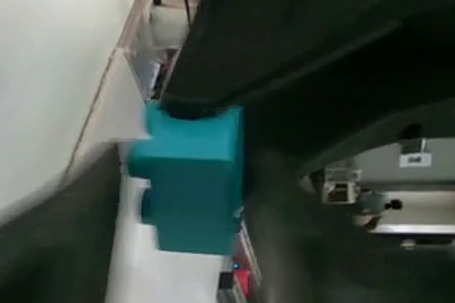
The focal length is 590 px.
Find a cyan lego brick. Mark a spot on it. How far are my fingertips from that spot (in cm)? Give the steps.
Where the fingertips would meet: at (187, 157), depth: about 14.9 cm
Cyan lego brick: at (190, 158), depth: about 13.2 cm
Ahead = object depth - fingertip depth = 13.2 - 14.9 = -1.7 cm
Right of the fingertips: about 0.1 cm
Down from the fingertips: about -0.2 cm
Total distance = sqrt(ahead^2 + right^2 + down^2) = sqrt((-1.7)^2 + 0.1^2 + (-0.2)^2) = 1.7 cm
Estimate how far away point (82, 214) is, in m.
0.104
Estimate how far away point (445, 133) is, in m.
0.198
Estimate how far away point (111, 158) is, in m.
0.136
